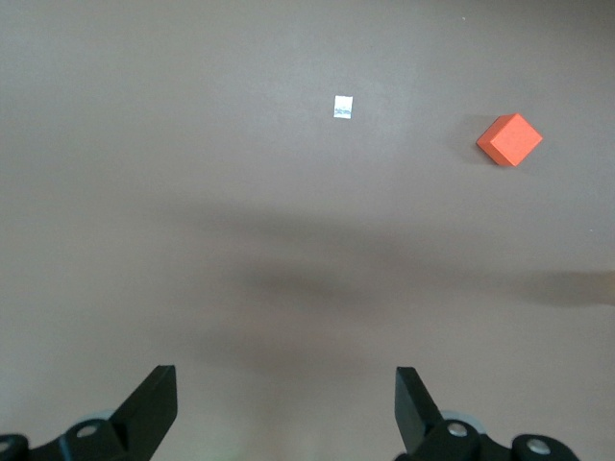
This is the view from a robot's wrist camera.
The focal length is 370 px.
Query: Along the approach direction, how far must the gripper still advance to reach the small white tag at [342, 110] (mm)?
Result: I'd say 379 millimeters.
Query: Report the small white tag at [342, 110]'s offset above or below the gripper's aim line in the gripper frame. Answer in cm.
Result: You'd move 20.4 centimeters up.
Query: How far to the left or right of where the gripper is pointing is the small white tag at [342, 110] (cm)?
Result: Roughly 5.5 centimeters to the right.
